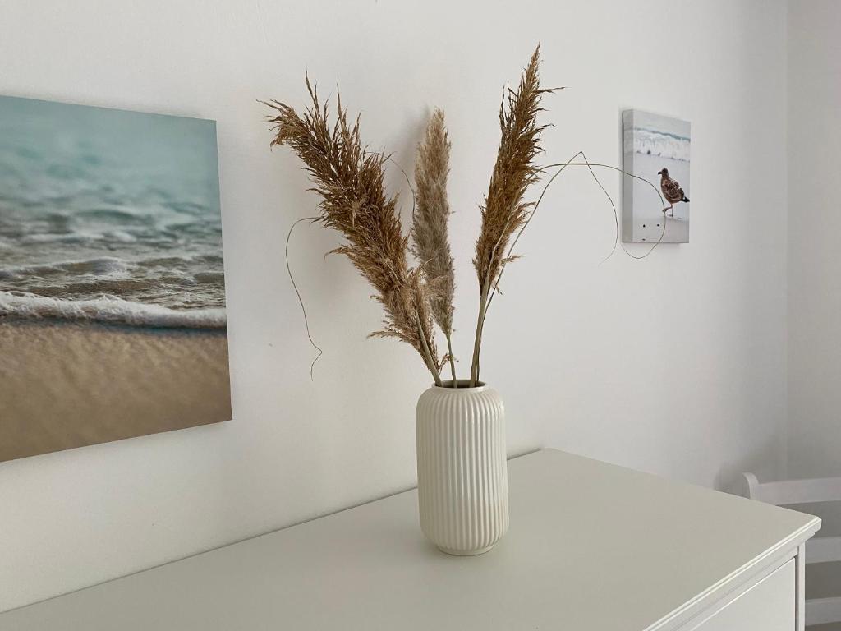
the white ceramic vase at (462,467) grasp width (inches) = 4.2
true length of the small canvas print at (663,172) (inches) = 9.6
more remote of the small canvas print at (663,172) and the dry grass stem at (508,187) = small canvas print
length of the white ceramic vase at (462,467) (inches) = 8.4
